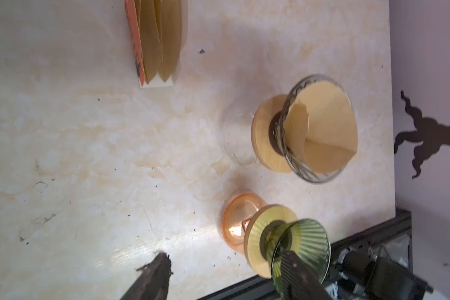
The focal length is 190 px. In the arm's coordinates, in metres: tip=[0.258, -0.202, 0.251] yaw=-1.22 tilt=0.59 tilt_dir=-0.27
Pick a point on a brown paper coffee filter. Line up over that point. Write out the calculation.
Brown paper coffee filter: at (330, 142)
Spot straight below the gripper: (169, 190)
Gap right in the picture ≈ 0.177 m
Gap up in the picture ≈ 0.068 m
Picture right, in the arm's axes = (cos(yaw), sin(yaw)) = (cos(-1.22), sin(-1.22)) = (0.344, -0.939)
Picture up, in the arm's axes = (-sin(yaw), cos(yaw)) = (0.939, 0.344)
Move = gap right · picture right + gap up · picture up = 0.177 · (0.344, -0.939) + 0.068 · (0.939, 0.344) = (0.125, -0.143) m
Goal = tip + move = (0.258, -0.202) + (0.125, -0.143) = (0.383, -0.345) m
Distance to move = √(0.125² + (-0.143)²) = 0.190 m
Lined up already (within 0.02 m)? 0.190 ≥ 0.02, so no
